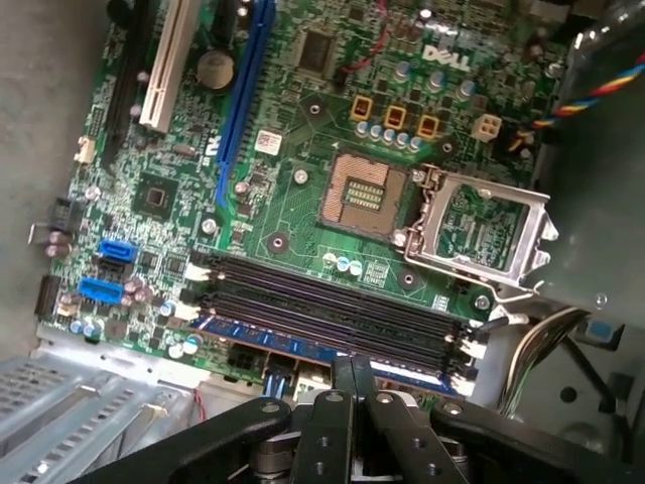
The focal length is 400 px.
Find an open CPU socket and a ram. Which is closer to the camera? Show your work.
Open CPU socket: at (363, 193), depth ≈ 22.0 cm
Ram: at (273, 342), depth ≈ 19.5 cm
Comparison: 19.5 < 22.0
Answer: ram
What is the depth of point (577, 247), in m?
0.18
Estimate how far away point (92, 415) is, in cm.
18.8
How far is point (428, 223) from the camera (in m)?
0.21
